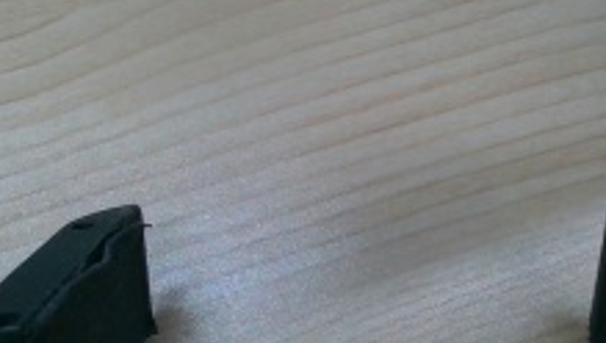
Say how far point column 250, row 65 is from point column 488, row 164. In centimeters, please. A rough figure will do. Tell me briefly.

The Euclidean distance from point column 250, row 65 to point column 488, row 164 measures 6 centimeters.

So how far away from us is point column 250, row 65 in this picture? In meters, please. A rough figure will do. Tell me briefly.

The distance from the camera to point column 250, row 65 is 0.13 meters.

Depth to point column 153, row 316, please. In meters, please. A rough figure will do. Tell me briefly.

The camera is separated from point column 153, row 316 by 0.10 meters.

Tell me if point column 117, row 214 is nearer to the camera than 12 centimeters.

Yes.

